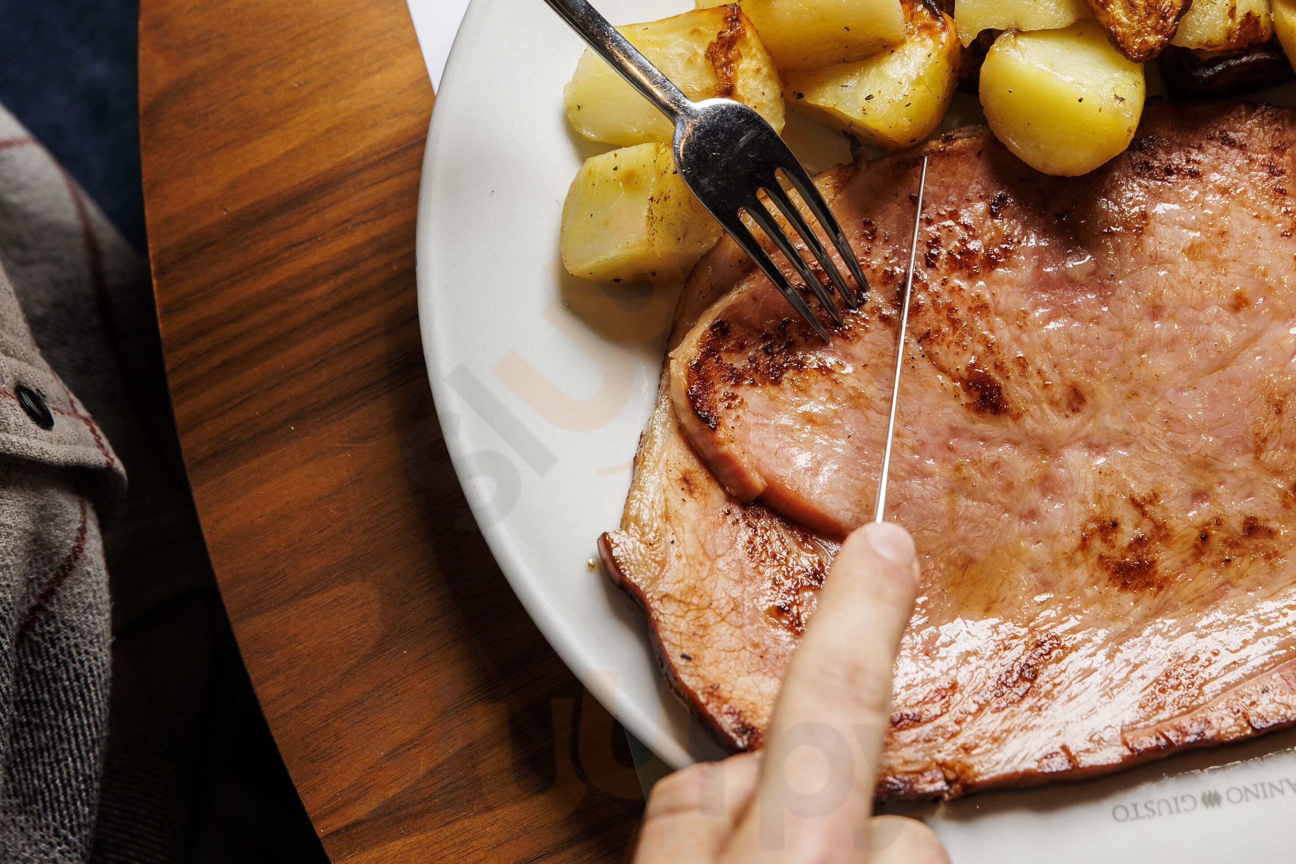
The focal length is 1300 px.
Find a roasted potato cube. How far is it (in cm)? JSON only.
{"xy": [689, 65], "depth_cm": 28.7}
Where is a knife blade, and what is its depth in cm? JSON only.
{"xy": [903, 335], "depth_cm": 29.0}
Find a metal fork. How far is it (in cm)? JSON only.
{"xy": [733, 168], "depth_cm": 27.7}
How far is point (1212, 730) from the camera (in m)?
0.265
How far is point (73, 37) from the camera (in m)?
0.403
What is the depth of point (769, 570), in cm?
28.3
